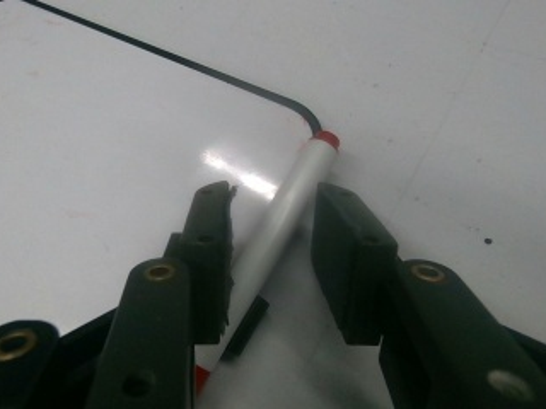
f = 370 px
Can you measure the marker seen at [284, 212] to the surface at [186, 63], in centimeters? Digits only.
8.7
Please compute the straight-line distance between the surface at [434, 377] and the surface at [84, 92]. Answer in centimeters. Digits only.
16.1
does the surface at [130, 251] sit further than 20 cm away from the lens
Yes or no?
no
whether the surface at [186, 63] is farther from the viewer than the marker seen at [284, 212]
Yes or no?
yes
So how far away from us is the surface at [84, 92] in this picture, in centimeters? Digits only.
15.3
Can you tell how far the surface at [398, 155] is from the camera, in centimeters? Digits only.
13.0
For the log: distance between the surface at [398, 155] and the surface at [130, 251], in centimeters? Digits only.
9.6
Tell me which of the surface at [316, 263] and the surface at [120, 21] sits nearer to the lens.
surface at [316, 263]
